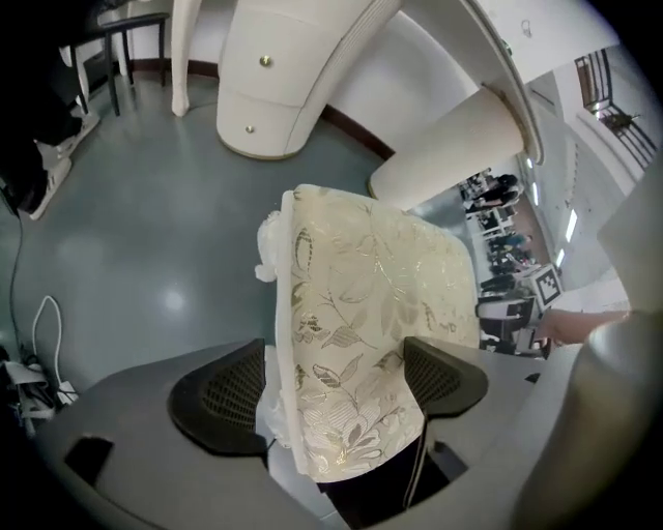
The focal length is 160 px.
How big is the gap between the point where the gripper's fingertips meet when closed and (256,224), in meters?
0.467

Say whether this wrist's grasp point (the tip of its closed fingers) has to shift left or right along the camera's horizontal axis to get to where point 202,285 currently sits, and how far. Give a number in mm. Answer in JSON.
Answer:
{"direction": "left", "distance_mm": 360}

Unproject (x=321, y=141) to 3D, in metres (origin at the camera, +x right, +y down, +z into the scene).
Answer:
(-0.081, -0.642, 0.695)

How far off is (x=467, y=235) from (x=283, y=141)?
2.348 m

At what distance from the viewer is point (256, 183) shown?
0.481 m

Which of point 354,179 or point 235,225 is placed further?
point 354,179

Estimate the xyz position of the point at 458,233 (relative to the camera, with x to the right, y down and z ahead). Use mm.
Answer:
(1369, -344, 1498)

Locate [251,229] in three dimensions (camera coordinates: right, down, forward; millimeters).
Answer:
(-264, -106, 441)

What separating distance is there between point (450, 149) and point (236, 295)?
86.3cm

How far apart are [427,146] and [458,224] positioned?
62.16 inches

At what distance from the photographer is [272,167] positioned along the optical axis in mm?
526

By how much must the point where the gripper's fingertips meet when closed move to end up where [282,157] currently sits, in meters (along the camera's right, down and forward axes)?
(-0.224, -0.472, 0.421)

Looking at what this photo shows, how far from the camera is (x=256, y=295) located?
40.4 centimetres

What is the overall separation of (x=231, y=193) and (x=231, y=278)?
0.284 metres

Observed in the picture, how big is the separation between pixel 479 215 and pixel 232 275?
17.152ft

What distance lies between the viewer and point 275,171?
0.528 metres

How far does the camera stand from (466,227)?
1834mm

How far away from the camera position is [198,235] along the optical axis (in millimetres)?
355

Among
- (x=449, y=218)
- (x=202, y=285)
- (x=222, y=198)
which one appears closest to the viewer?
(x=202, y=285)

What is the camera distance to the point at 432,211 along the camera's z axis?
1206 millimetres

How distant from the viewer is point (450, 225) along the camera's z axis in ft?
4.567

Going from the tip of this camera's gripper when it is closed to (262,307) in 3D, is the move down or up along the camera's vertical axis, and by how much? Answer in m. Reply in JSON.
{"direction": "down", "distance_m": 0.070}

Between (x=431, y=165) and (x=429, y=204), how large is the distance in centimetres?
82.1

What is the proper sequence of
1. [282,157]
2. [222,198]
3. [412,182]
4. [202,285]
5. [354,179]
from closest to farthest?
[202,285] → [222,198] → [282,157] → [412,182] → [354,179]

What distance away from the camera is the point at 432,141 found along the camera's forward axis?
18.18 inches

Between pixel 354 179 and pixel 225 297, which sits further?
pixel 354 179
